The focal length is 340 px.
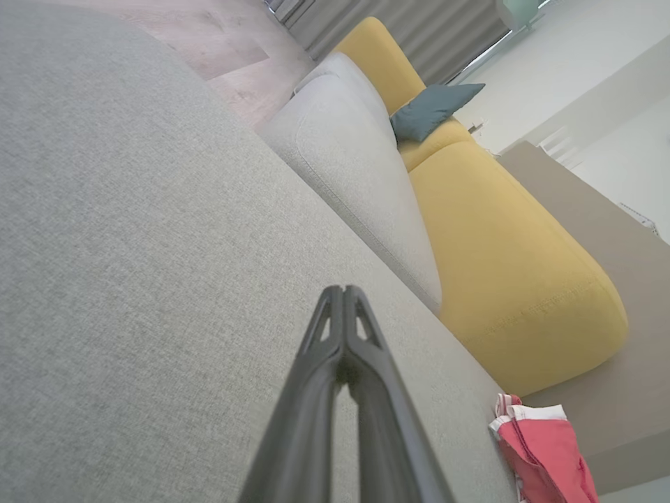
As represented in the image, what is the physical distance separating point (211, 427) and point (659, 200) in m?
1.826

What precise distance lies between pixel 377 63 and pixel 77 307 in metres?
2.920

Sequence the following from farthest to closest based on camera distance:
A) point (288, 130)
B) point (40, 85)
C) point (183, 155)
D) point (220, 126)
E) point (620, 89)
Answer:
1. point (620, 89)
2. point (288, 130)
3. point (220, 126)
4. point (183, 155)
5. point (40, 85)

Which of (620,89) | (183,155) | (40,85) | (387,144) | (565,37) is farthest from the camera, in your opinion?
(565,37)

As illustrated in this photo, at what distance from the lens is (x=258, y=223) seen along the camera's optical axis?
0.306 meters

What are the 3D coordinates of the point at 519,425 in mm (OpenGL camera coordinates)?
(242, -228, -427)

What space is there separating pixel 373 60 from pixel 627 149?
1812 millimetres

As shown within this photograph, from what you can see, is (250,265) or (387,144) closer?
(250,265)

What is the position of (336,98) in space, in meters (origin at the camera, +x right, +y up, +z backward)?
(0.006, 0.493, -1.123)

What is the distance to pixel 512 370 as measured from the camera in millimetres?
823

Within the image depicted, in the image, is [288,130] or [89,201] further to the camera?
[288,130]

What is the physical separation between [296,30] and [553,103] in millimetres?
2512

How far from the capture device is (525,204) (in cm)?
101.7

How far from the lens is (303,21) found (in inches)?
129.06

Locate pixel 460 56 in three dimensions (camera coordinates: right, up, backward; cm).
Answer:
(124.3, 192.8, -338.4)

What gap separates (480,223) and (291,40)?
2.820m

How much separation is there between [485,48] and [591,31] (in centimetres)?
135.8

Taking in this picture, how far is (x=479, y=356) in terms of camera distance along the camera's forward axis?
81.1 cm

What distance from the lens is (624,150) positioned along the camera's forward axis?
1.622m

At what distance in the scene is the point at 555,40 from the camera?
239.5cm

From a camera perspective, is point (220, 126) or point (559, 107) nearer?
point (220, 126)

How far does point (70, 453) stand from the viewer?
13.1cm

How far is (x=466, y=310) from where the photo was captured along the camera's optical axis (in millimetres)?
839
